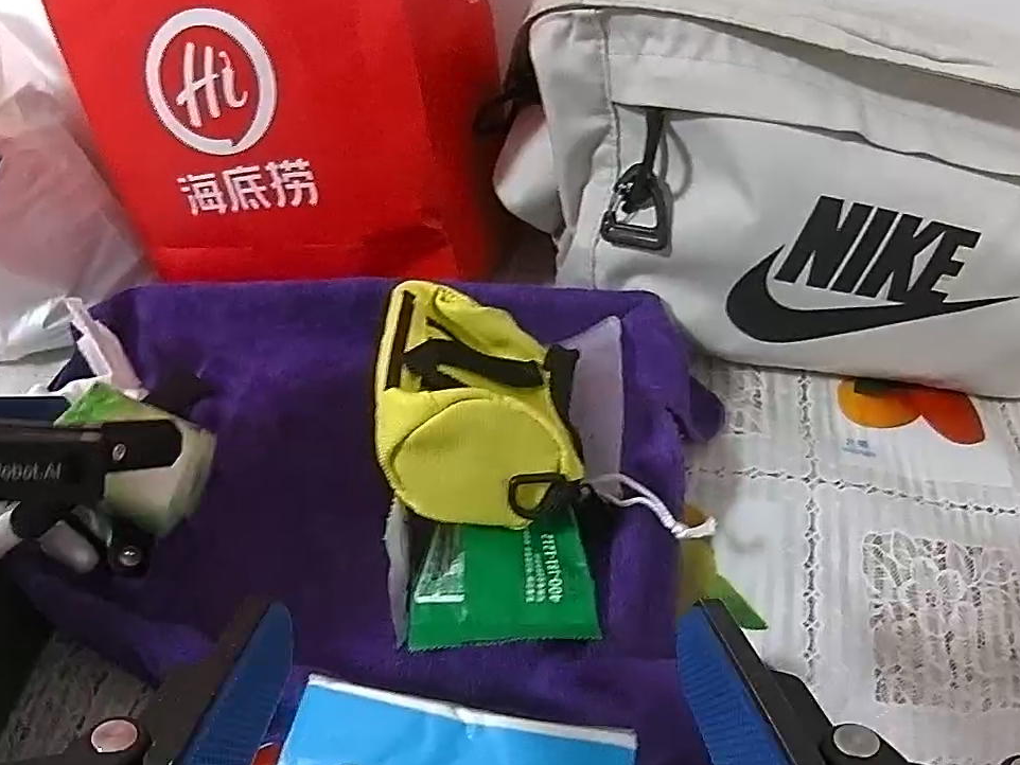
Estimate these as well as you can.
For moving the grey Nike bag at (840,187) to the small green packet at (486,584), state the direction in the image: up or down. down
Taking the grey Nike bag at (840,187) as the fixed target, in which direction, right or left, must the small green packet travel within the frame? right
